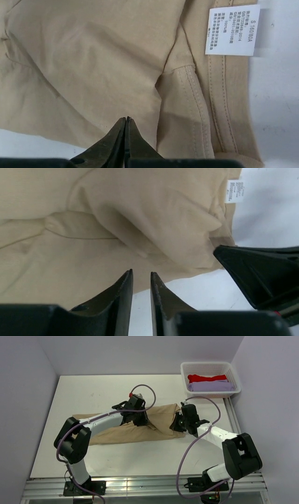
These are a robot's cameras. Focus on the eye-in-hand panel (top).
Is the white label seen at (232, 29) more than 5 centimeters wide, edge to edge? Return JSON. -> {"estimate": false}
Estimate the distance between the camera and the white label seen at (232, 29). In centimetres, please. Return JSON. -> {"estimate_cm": 13.3}
